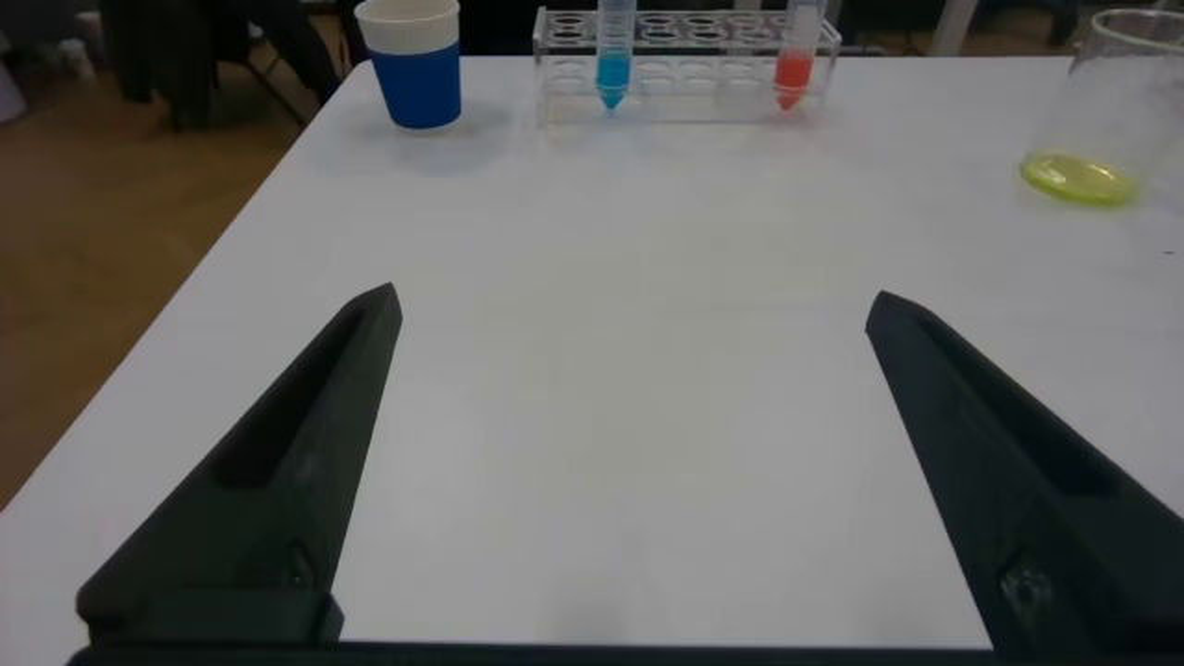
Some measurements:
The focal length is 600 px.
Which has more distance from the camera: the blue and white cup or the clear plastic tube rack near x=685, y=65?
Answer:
clear plastic tube rack
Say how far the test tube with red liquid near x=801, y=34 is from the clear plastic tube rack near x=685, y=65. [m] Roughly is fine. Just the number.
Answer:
0.14
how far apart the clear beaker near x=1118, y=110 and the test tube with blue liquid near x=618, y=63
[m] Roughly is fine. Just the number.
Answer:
0.33
